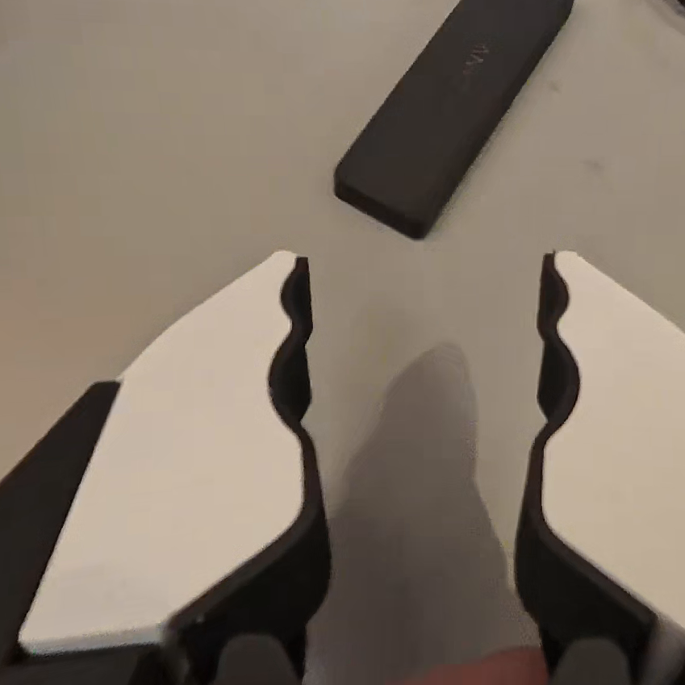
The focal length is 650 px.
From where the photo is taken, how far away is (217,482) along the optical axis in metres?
0.080

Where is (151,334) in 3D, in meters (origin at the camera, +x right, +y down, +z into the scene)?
(-0.049, -0.003, 0.183)

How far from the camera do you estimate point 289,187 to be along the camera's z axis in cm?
19.5

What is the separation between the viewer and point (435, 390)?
174mm

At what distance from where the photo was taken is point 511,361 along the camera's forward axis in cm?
17.5

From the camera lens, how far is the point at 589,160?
0.193 meters

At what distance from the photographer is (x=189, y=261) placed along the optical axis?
189 mm

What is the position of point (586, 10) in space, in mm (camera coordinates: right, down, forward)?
(86, -117, 211)

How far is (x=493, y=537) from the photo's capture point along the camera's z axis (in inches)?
6.37

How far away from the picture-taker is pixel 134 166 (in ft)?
0.653

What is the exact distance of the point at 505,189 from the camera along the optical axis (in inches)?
7.53
